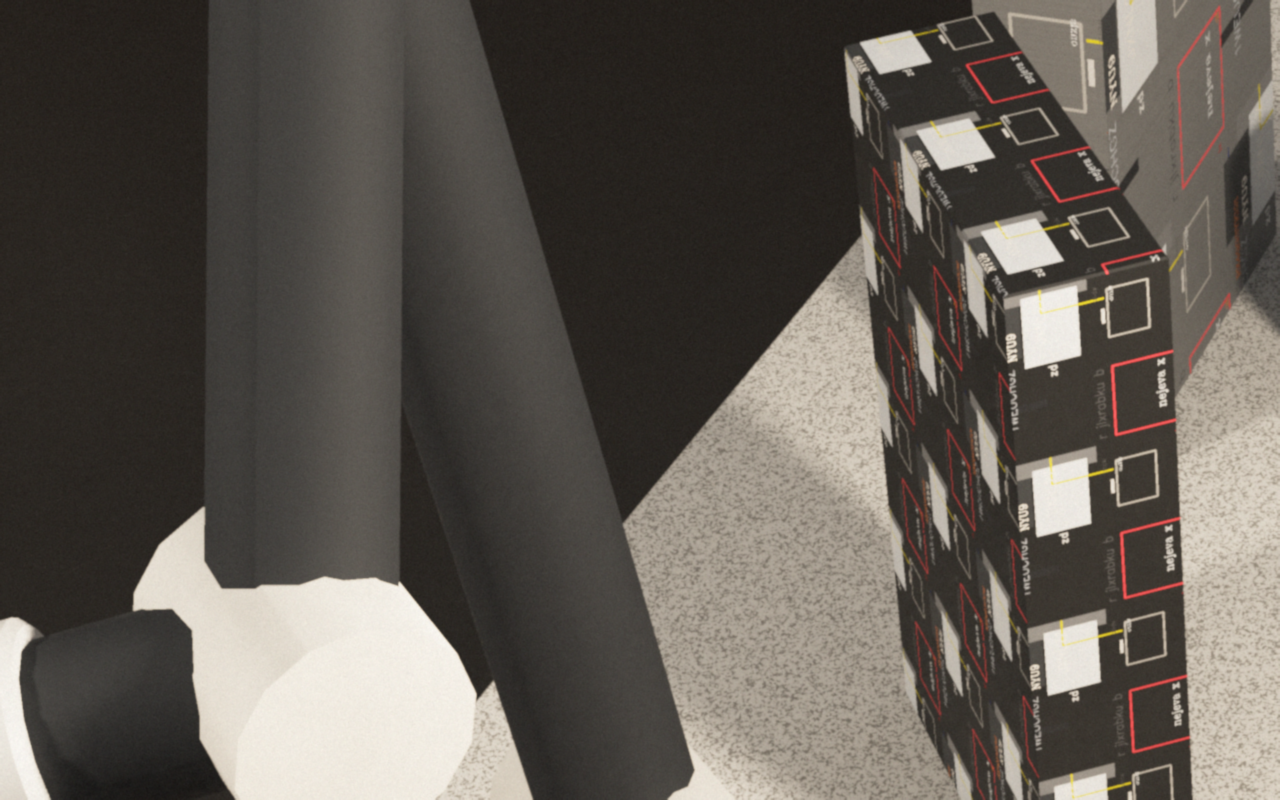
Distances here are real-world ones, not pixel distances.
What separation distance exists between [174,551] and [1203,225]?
0.752 metres

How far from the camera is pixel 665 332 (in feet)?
9.774

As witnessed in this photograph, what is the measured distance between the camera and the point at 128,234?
3173 millimetres

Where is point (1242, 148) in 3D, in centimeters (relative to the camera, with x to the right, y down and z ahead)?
(26.2, -10.9, 177.0)

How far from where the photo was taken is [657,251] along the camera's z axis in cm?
306.9

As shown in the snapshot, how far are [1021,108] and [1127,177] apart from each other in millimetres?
258

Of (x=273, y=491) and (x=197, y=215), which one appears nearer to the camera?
(x=273, y=491)

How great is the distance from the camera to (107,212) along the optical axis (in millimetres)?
3203

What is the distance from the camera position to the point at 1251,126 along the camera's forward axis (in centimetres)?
177.6

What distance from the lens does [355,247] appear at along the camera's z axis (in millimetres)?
1069

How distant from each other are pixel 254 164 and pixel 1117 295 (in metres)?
0.351

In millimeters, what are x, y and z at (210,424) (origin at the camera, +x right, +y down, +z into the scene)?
(-114, 6, 1080)

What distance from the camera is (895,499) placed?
153.6 centimetres

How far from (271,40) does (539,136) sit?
216.1 centimetres

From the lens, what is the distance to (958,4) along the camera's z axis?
331.9cm

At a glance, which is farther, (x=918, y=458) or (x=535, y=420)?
(x=918, y=458)

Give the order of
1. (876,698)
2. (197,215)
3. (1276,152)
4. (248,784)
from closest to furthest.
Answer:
(248,784), (876,698), (1276,152), (197,215)
